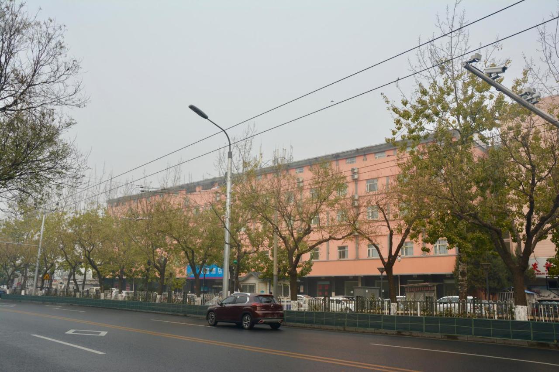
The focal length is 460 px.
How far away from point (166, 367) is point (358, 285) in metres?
43.9

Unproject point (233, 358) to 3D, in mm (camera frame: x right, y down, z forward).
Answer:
(-1045, 3912, 10328)

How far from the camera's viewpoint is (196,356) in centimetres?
1054

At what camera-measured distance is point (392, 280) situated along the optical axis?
997 inches

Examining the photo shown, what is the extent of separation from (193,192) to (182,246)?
14611mm

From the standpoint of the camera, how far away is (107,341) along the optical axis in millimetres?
13086

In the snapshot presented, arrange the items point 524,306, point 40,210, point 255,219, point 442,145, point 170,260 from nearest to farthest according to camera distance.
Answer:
point 524,306 < point 442,145 < point 255,219 < point 170,260 < point 40,210

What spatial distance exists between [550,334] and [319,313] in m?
10.7

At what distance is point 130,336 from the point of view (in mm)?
14570

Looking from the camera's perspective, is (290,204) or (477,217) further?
(290,204)

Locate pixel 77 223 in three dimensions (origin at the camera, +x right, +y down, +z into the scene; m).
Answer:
(-21.09, 3.87, 47.44)

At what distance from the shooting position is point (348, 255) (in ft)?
168

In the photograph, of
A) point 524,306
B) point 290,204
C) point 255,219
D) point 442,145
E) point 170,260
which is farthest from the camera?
point 170,260

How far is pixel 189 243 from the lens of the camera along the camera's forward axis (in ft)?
116

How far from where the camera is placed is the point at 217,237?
35969mm

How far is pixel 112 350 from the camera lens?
11336 mm

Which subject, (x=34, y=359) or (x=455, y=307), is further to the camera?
(x=455, y=307)

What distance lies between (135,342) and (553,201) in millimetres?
15546

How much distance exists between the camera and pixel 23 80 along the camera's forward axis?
14.6 m

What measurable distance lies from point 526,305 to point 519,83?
9.43m

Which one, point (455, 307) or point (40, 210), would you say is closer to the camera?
point (455, 307)

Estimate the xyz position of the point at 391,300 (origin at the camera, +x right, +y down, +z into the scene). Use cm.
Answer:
(560, 576, 2284)

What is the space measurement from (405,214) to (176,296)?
59.1 ft
